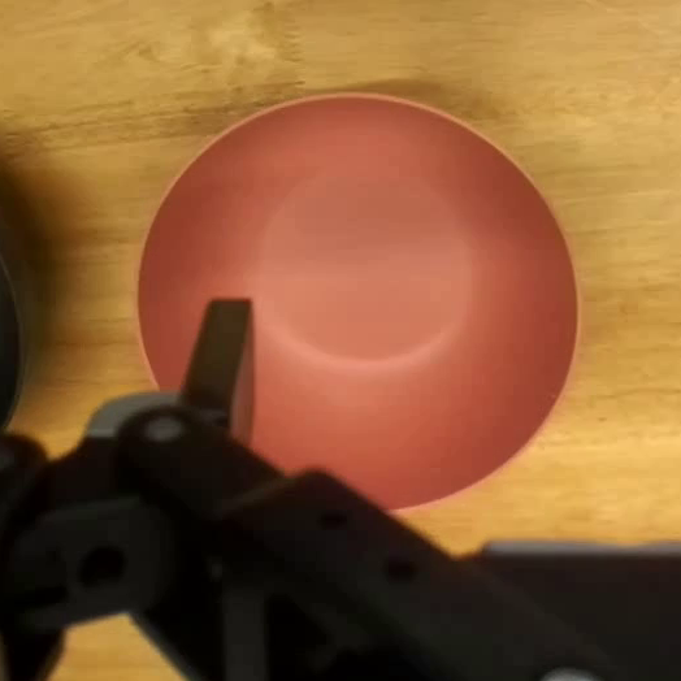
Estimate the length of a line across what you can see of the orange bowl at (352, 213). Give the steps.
Real size ≈ 17.0 cm
Edge pixels: (185, 170), (548, 413)
Apparent size = √((548 - 185)² + (413 - 170)²) = 437 px
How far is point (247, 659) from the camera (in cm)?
9.8
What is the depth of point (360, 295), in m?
0.425
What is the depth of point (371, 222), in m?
0.416
